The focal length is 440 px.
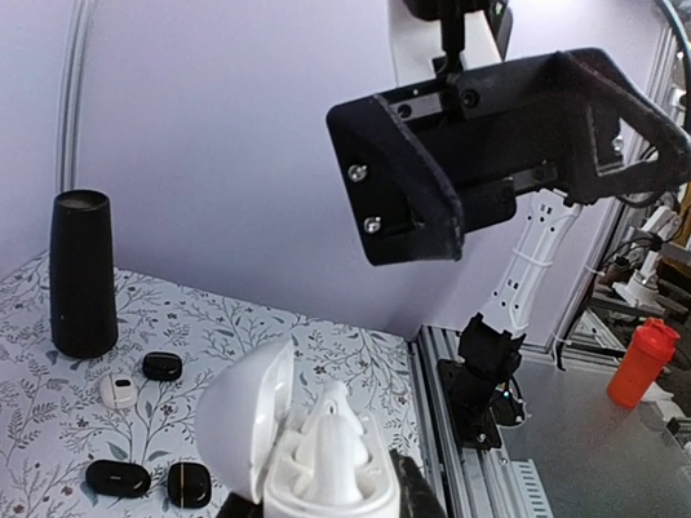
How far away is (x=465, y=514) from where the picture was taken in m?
0.435

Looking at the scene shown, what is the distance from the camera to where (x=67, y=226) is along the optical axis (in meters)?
0.437

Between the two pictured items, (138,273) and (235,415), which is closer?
(235,415)

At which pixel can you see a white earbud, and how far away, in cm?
[337,446], 7.6 cm

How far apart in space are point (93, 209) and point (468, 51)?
439 millimetres

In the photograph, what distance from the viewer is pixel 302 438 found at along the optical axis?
80 mm

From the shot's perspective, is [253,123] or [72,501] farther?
[253,123]

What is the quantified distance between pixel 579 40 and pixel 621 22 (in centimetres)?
10.2

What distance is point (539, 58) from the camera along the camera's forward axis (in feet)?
0.534

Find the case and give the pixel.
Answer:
(323, 497)

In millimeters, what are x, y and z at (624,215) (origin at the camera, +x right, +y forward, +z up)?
(519, 706, 79)

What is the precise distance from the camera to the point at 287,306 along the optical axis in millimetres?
810

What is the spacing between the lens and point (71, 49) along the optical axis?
0.619 meters

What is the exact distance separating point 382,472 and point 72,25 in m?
0.848

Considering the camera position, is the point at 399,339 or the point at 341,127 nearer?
the point at 341,127

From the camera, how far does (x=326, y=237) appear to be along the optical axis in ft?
2.475

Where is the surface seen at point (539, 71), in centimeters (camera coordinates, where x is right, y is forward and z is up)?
(8.3, 16.3, 7.9)

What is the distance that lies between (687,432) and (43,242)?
1303mm

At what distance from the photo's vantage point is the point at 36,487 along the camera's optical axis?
0.320 metres
